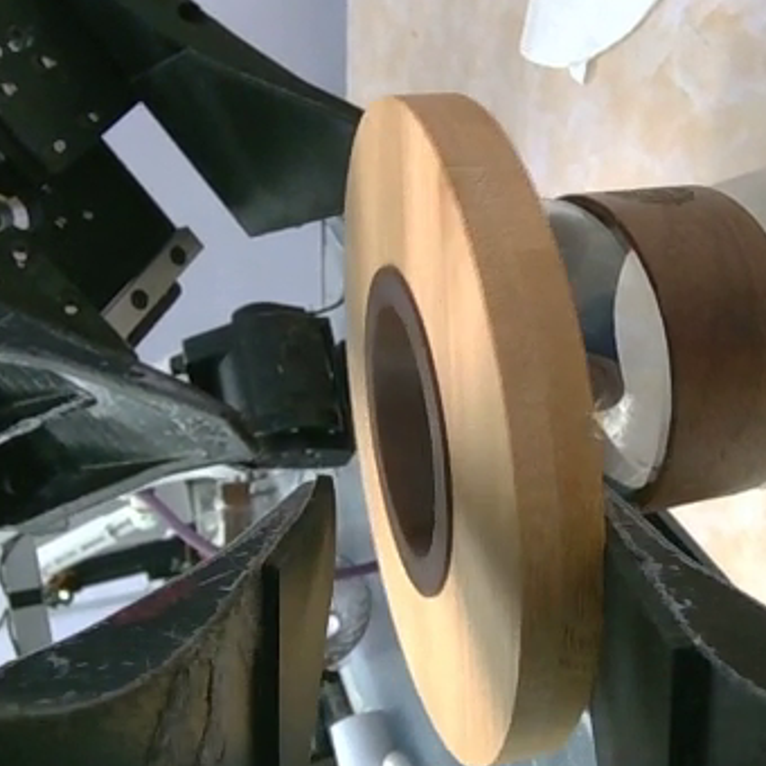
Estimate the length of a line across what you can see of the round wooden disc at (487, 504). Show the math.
Actual size: about 10.0 cm
Edge pixels: (420, 98), (530, 756)
Size in the image = sqrt((530 - 420)^2 + (756 - 98)^2) = 667 px
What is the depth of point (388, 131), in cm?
14.8
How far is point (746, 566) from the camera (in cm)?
31.3
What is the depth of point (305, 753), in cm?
11.9
